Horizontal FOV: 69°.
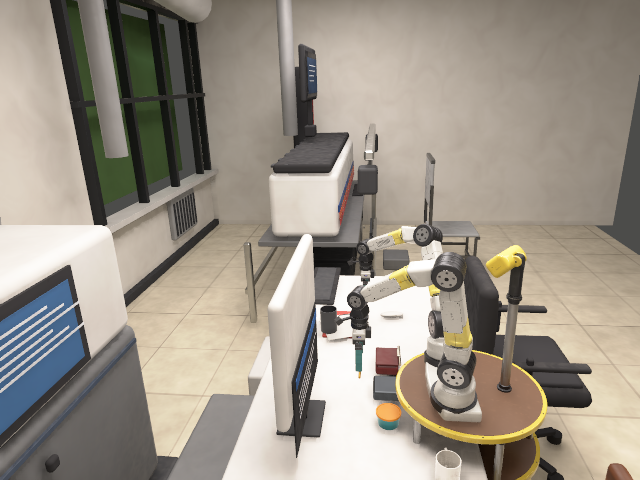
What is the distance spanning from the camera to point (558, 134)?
250.53 inches

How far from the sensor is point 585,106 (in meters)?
6.210

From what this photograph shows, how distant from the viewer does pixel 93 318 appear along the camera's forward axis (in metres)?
1.850

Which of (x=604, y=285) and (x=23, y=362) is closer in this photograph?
(x=23, y=362)

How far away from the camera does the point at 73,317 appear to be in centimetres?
170.1

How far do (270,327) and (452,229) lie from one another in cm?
403.5

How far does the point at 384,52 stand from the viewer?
629.0 centimetres

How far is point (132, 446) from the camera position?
2.163 metres

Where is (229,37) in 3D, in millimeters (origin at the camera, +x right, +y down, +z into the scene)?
(-1265, -2831, 6464)

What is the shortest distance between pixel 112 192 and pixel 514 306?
184.33 inches

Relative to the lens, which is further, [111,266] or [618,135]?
[618,135]

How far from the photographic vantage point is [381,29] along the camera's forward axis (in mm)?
6203

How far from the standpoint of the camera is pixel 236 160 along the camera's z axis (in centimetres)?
702.2

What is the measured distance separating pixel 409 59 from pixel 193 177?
133.07 inches

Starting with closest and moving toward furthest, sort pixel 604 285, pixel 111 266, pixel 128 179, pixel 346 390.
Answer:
1. pixel 111 266
2. pixel 346 390
3. pixel 604 285
4. pixel 128 179

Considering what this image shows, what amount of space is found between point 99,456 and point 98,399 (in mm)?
238

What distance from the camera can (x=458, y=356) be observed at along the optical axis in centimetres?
159.1

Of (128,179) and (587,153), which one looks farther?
(587,153)

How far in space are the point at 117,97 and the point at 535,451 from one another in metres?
3.712

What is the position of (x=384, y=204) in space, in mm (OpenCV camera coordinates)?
(972, -535, 6970)

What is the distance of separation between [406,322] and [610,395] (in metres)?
1.647

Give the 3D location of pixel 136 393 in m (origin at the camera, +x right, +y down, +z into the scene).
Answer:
(-0.871, 0.729, 2.196)

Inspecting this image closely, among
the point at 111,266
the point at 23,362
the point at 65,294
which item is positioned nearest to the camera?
the point at 23,362
